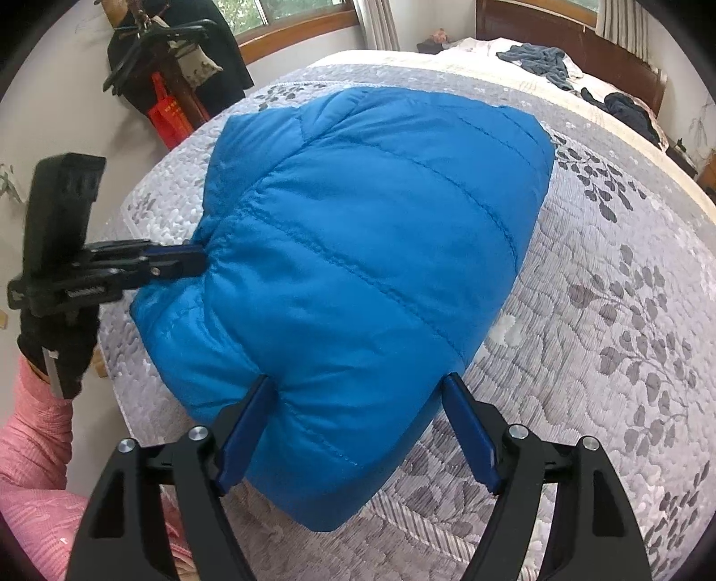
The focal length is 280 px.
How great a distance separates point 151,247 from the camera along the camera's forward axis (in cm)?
16.6

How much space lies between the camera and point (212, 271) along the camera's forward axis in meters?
0.137

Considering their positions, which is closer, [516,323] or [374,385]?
[374,385]

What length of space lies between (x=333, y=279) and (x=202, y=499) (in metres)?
0.095

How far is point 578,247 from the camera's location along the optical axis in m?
0.211

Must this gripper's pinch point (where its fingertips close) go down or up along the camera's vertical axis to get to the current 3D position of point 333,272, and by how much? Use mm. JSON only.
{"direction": "up", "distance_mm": 50}

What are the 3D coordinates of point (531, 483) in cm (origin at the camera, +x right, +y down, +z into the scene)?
(4.2, 4.5, 4.7)

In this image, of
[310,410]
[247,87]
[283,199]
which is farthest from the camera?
[247,87]

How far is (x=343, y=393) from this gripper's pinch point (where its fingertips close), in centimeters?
2.5

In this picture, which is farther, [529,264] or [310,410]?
[529,264]

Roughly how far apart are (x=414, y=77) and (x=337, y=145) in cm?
46.3

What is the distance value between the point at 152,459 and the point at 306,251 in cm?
10.5

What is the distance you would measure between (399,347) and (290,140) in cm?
14.1

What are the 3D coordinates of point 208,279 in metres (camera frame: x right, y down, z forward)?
(-0.085, -0.013, 0.136)

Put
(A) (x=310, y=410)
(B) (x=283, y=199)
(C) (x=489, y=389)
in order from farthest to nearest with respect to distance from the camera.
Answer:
(C) (x=489, y=389) → (B) (x=283, y=199) → (A) (x=310, y=410)

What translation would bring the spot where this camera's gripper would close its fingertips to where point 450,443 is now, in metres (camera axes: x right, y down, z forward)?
(0.064, 0.064, 0.041)

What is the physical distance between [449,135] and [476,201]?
49 millimetres

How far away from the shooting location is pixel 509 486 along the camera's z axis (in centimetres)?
4.9

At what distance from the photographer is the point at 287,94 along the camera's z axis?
0.438 meters

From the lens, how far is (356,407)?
0.342ft

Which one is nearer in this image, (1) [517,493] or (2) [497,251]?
(1) [517,493]

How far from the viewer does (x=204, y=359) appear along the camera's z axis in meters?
0.117

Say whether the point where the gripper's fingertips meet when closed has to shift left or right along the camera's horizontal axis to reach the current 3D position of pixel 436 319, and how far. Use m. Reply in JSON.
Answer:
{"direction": "right", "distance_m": 0.033}

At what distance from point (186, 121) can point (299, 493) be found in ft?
4.614

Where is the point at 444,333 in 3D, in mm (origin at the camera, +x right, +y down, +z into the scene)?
(38, 13, 120)

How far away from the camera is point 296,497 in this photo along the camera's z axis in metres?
0.103

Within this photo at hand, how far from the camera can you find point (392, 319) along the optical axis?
0.114m
